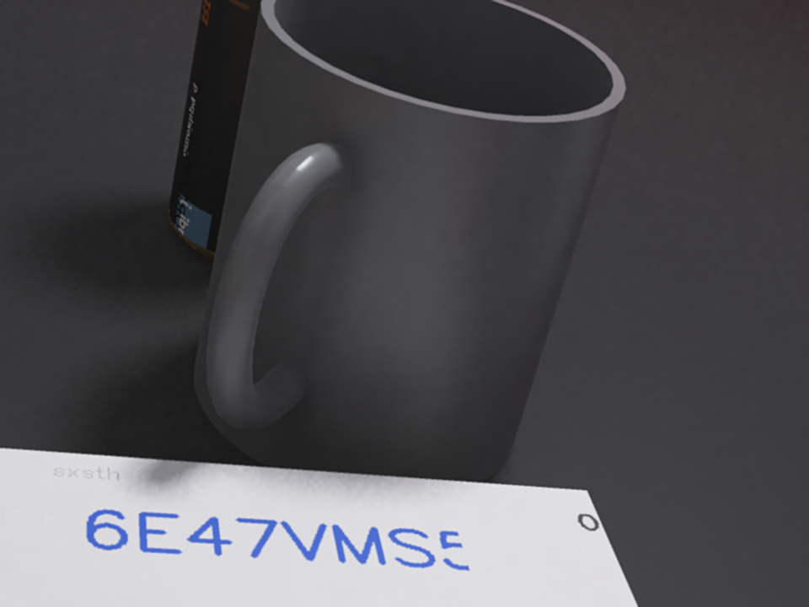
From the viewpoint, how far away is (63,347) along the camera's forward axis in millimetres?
398

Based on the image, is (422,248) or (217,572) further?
(422,248)

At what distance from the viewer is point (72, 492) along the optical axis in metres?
0.31

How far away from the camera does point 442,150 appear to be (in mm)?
324

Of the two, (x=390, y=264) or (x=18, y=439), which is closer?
(x=390, y=264)

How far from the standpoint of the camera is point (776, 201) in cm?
59.9

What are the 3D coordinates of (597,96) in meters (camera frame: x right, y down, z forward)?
(0.048, -0.052, 0.373)

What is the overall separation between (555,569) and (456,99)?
144 millimetres

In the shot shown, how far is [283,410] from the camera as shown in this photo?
35.2cm

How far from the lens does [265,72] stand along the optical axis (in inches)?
13.51

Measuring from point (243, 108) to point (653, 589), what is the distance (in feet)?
0.50

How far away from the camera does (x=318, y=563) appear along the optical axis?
30.6 cm

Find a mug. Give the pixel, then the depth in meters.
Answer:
[399,232], 0.335 meters

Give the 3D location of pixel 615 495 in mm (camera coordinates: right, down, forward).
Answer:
(56, 51, 396)

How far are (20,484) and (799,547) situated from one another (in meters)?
0.20

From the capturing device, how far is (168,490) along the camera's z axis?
1.037 feet

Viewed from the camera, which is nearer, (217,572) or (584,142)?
(217,572)

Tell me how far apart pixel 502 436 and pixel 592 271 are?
0.14 meters
